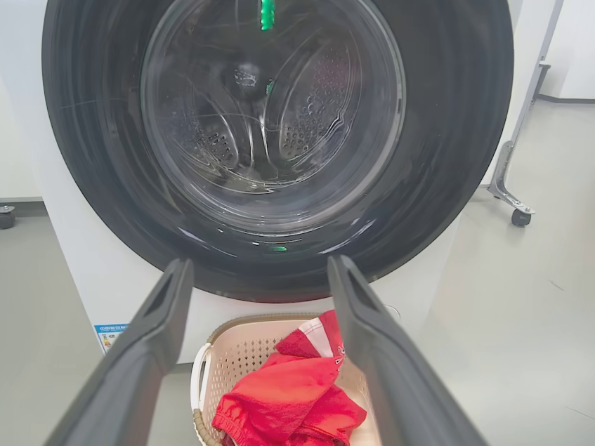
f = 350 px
How far off is the point at <270, 331> from whoever took this picture? Answer: 55.0 cm
Tell me the distance between the camera and the point at <11, 232>. Answer: 92.3 cm
From this vantage point, how far off is the point at <207, 147>? Answer: 44.2 cm
The point at <563, 75> — depth? Answer: 292.2 cm
Distance from camera to the point at <536, 202> minus distance to the point at <63, 65>: what is it? Answer: 101.2 cm
Estimate how far from the lens the point at <103, 91> is. Answer: 33.1 cm
Compute the norm of the vector from the point at <207, 147> to the point at <103, 91>. Answer: 14.4 cm
